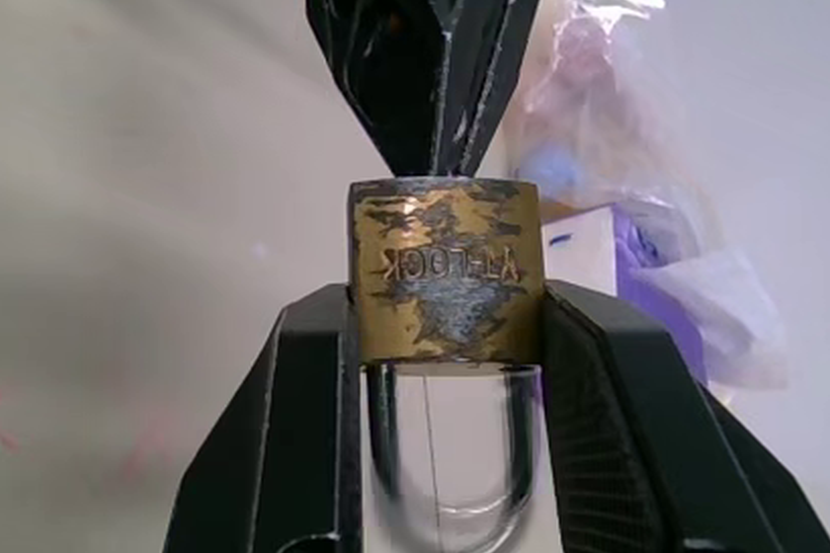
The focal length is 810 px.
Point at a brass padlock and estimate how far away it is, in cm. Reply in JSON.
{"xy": [444, 258], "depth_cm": 9.6}
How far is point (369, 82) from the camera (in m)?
0.111
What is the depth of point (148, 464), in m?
0.219
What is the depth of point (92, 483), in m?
0.202
